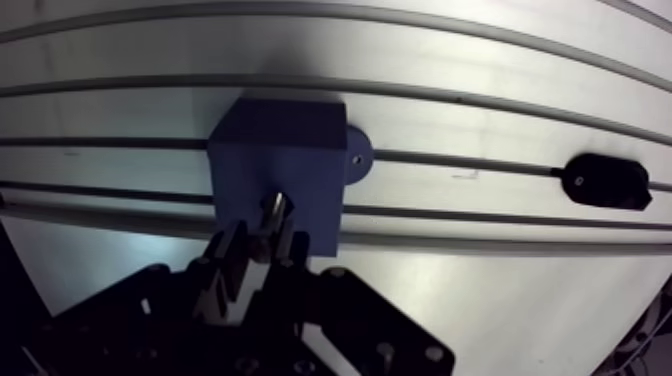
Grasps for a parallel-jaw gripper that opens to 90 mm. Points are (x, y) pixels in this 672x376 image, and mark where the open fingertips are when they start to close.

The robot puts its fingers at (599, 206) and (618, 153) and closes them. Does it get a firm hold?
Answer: Yes

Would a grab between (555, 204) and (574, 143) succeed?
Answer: No

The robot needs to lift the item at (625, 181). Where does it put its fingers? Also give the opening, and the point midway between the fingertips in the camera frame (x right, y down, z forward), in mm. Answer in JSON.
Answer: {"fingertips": [[596, 213], [622, 146]], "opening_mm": 69, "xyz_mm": [244, -15, 271]}

